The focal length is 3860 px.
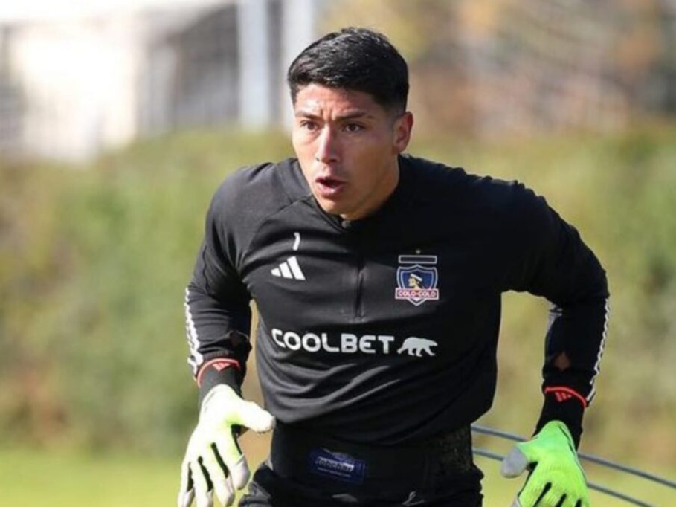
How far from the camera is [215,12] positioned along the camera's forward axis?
52.2 meters

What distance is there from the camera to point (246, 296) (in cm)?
1290

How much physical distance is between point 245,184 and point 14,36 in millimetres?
42107

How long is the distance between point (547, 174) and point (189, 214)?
4704mm

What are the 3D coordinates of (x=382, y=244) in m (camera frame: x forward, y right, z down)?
(11.91, 0.14, -0.03)

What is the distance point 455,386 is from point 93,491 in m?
22.1

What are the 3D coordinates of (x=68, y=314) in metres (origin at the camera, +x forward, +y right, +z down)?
(40.26, -2.82, 0.64)

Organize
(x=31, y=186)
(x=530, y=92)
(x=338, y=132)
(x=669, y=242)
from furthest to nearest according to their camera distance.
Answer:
(x=530, y=92)
(x=31, y=186)
(x=669, y=242)
(x=338, y=132)

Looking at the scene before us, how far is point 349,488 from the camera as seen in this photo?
11.6 m

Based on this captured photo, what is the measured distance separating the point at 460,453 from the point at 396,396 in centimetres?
30

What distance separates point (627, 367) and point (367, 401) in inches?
925

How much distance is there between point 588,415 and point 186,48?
19.5 metres

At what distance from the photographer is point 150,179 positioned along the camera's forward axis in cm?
3994

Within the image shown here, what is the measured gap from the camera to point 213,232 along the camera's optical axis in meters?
12.5

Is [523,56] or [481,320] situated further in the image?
[523,56]

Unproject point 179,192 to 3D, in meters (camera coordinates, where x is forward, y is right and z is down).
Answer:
(39.10, -1.60, -0.61)

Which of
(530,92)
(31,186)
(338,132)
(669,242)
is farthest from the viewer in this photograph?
(530,92)

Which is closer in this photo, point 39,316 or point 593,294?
point 593,294

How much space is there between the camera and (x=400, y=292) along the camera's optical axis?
38.9ft

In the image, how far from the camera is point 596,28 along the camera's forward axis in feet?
167

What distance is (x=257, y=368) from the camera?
12501 mm

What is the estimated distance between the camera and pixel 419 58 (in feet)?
162

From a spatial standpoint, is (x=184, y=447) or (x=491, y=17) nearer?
(x=184, y=447)
